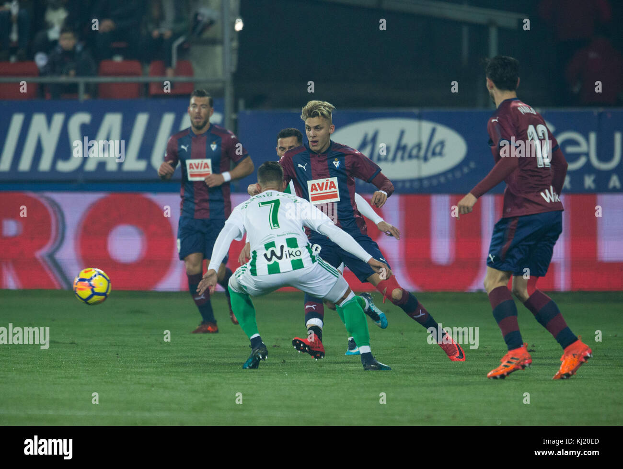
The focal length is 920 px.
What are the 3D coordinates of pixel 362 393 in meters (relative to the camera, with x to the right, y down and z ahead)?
(0.30, 0.93, 5.40)

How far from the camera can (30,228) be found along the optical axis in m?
12.1

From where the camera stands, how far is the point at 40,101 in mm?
13398

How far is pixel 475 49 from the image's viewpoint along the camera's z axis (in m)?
18.6

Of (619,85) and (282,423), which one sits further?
(619,85)

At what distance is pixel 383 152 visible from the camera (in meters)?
13.2

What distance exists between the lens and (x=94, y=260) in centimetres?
1209

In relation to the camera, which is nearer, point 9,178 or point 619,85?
point 9,178

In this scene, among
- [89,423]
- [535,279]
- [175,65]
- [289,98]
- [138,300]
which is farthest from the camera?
[289,98]

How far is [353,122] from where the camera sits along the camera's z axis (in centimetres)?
1324

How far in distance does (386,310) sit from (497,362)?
4.24 metres

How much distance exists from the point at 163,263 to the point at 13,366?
5582 millimetres

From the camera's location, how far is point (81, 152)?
13.3 m

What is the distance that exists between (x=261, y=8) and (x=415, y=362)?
44.7ft

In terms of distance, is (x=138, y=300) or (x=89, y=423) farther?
(x=138, y=300)

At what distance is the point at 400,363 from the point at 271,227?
4.66ft

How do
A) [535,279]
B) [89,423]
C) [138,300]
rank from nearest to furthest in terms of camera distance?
[89,423], [535,279], [138,300]

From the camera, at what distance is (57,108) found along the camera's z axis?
13.4 meters

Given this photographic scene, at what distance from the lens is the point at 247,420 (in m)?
4.63

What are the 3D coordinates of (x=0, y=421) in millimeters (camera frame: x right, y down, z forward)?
(-1567, 941, 4641)

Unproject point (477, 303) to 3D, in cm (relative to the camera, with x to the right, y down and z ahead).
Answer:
(205, 85, 1138)

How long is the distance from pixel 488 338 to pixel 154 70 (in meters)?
8.50

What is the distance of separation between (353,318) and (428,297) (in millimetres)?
5609
